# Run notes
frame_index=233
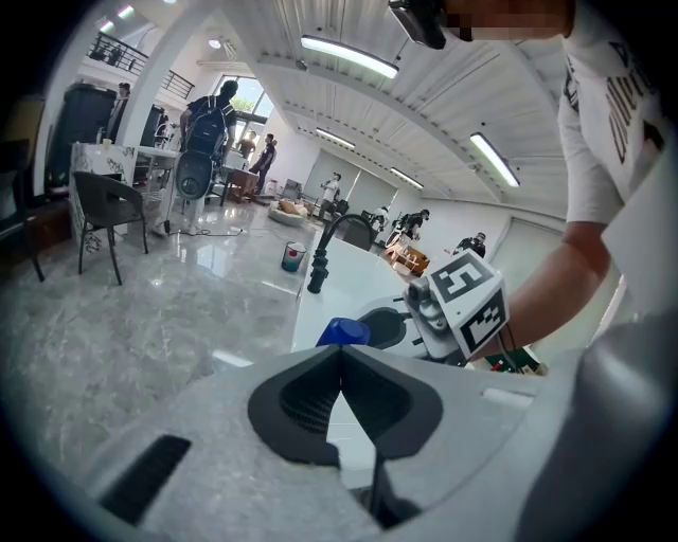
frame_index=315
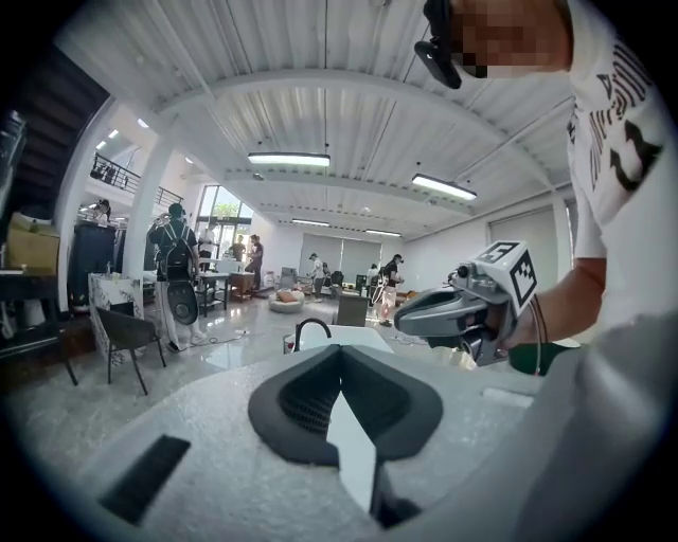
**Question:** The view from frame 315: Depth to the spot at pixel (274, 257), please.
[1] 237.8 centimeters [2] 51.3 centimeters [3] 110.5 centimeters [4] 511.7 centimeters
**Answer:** 4

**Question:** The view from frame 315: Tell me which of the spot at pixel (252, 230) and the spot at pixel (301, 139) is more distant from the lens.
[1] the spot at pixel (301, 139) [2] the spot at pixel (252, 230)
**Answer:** 2

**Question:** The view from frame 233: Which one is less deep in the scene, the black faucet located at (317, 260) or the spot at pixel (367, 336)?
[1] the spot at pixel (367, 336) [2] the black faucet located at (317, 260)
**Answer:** 1

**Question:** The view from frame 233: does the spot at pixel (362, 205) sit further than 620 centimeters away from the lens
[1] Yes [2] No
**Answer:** 2

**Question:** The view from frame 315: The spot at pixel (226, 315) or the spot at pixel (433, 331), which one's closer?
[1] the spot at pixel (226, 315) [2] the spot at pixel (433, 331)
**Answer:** 2

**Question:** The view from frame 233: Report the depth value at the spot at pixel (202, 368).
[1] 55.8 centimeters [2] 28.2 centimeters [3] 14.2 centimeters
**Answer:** 1

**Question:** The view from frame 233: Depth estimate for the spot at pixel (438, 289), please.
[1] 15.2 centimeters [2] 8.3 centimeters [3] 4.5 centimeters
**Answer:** 1

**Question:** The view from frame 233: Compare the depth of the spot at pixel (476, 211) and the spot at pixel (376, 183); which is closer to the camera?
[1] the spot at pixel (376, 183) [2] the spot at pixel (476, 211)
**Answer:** 2

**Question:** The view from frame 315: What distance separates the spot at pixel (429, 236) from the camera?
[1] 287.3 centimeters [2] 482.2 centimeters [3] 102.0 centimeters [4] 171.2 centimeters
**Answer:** 2

